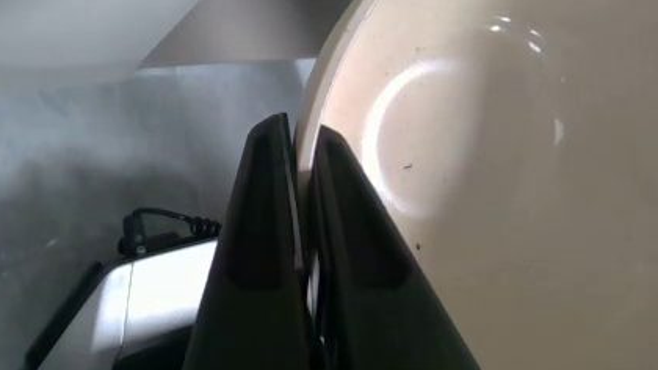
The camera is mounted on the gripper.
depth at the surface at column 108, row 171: 73.5 cm
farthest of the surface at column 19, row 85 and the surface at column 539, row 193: The surface at column 19, row 85
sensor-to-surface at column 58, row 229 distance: 69.9 cm
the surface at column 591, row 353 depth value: 15.8 cm
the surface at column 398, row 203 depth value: 17.0 cm
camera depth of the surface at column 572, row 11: 16.1 cm
